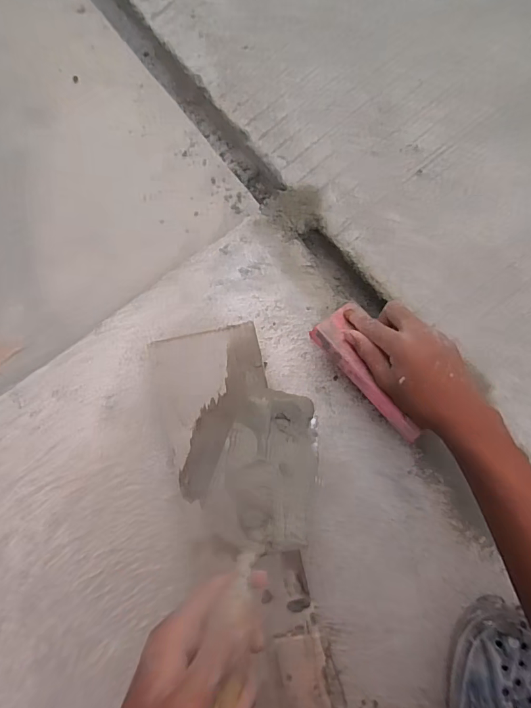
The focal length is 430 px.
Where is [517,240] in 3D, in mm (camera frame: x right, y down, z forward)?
(297, -134, 511)

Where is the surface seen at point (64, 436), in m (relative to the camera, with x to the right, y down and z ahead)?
(-0.230, 0.094, 0.496)

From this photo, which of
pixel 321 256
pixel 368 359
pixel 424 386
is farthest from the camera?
pixel 321 256

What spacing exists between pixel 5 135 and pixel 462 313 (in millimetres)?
632

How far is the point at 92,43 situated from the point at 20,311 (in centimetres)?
38.4

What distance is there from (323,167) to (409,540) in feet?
1.471

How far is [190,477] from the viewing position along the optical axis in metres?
0.456

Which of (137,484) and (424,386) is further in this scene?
(137,484)

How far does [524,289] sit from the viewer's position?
0.501 metres

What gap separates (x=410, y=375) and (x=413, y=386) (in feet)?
0.035

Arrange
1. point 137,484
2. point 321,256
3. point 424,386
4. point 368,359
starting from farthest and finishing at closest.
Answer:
1. point 321,256
2. point 137,484
3. point 368,359
4. point 424,386

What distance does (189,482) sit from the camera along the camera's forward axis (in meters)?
0.456

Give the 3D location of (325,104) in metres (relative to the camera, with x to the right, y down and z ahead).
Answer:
(0.077, -0.320, 0.552)

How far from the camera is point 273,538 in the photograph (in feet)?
1.178

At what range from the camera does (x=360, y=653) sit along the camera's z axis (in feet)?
1.496

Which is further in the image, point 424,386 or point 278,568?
point 278,568

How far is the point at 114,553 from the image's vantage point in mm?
472

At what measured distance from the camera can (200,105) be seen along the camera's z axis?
0.609 metres

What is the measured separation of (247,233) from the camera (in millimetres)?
531

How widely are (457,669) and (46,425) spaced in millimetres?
499

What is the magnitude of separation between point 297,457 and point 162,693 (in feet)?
0.622

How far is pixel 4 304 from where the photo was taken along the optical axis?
54.1 cm

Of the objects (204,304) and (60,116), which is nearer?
(204,304)
